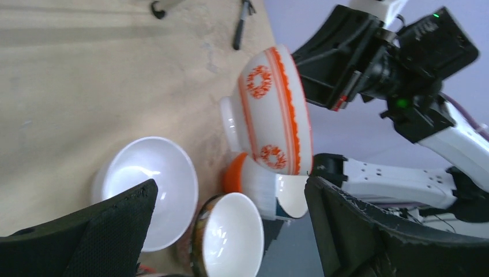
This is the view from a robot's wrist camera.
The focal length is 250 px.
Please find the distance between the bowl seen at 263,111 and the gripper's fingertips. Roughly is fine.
0.06m
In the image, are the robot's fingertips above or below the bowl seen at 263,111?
below
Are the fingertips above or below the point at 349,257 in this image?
above
